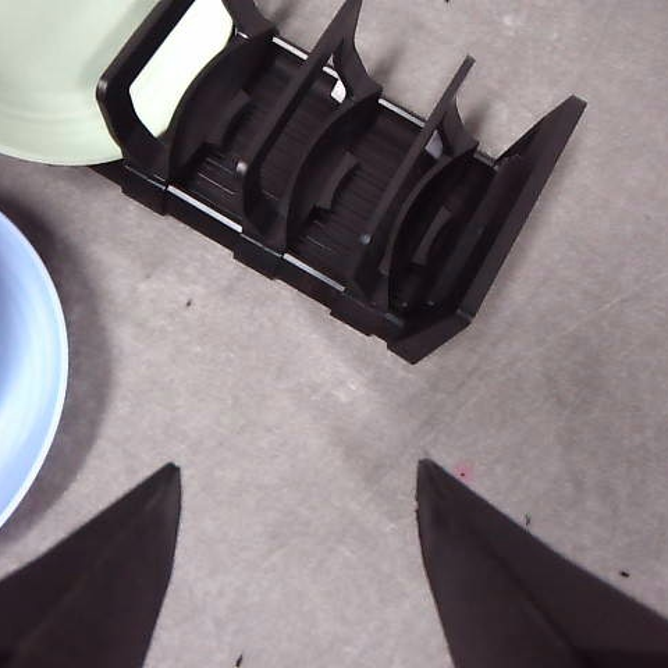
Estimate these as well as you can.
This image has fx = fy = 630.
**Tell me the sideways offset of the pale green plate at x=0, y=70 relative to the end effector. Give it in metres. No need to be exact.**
left 0.13

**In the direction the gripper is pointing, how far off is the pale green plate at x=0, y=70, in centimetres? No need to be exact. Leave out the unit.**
19

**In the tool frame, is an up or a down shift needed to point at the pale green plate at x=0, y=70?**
up

